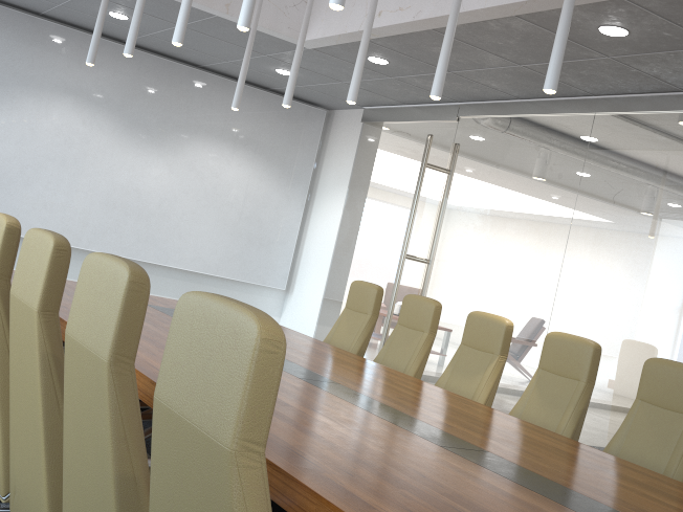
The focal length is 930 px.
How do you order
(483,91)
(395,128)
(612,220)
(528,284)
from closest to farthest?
(612,220)
(528,284)
(483,91)
(395,128)

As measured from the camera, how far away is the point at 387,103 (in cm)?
1114

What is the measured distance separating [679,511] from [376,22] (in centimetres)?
516

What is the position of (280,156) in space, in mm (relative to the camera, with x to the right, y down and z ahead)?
(-805, -1309, 12161)

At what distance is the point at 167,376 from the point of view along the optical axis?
204 cm

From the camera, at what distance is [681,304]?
7.24 m

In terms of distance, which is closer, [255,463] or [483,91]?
[255,463]

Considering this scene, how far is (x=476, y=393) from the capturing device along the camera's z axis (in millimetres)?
6241

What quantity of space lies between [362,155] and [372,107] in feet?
2.03

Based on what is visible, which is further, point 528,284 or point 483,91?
point 483,91

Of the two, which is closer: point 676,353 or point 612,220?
point 676,353

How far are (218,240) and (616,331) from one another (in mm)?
5701

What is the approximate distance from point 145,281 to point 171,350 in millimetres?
432

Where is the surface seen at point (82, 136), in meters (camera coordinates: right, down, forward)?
(-3.03, -1.40, 10.82)

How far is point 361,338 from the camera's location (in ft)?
24.9

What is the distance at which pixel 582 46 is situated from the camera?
6897mm

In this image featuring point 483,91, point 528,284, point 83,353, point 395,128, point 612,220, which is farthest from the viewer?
point 395,128

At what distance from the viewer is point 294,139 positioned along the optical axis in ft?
40.2

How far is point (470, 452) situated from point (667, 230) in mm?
4371

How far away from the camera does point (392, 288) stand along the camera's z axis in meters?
10.5

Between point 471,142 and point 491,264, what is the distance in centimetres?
144

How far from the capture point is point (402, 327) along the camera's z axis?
7.23m

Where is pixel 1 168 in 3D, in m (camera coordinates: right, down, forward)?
(-3.82, -0.99, 10.41)
